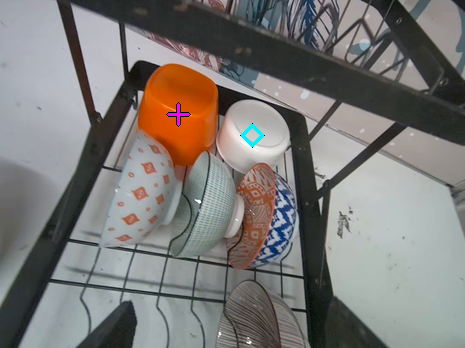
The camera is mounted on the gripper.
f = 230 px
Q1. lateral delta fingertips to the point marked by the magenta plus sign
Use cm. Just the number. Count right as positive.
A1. -5.8

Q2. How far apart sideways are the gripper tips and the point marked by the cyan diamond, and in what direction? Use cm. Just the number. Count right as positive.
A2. +3.3

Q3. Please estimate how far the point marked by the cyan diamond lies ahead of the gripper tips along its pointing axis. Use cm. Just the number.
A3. 24.8

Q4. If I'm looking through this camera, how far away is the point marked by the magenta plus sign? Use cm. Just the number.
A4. 26.7

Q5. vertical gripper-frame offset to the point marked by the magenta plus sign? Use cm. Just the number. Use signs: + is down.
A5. -3.1

